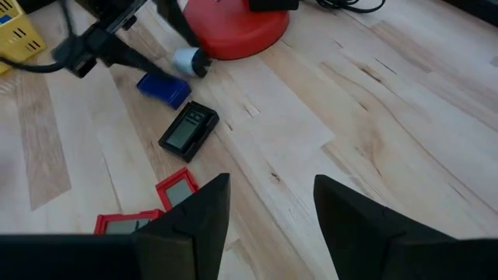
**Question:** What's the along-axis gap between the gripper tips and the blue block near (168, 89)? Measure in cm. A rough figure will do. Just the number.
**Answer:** 20

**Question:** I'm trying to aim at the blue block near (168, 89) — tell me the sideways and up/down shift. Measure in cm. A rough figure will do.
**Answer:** left: 11 and up: 1

